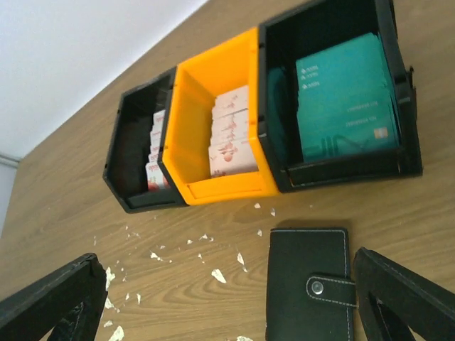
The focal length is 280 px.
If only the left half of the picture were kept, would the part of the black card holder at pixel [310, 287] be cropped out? Yes
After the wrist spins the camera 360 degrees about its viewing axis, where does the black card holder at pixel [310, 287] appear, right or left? Right
